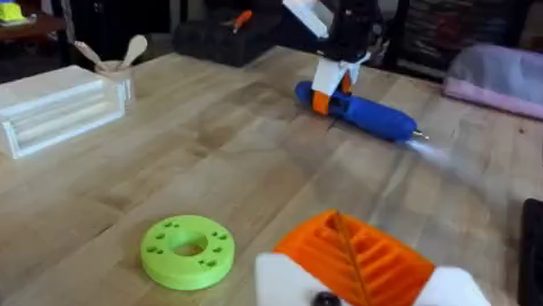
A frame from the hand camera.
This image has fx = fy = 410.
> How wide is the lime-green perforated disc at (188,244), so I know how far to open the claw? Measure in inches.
That'd be about 3 in.
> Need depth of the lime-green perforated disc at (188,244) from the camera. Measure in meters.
Maybe 0.41 m.
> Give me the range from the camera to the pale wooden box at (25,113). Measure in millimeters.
I'd say 550 mm.
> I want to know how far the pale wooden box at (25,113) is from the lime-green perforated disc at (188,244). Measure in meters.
I'd say 0.31 m.
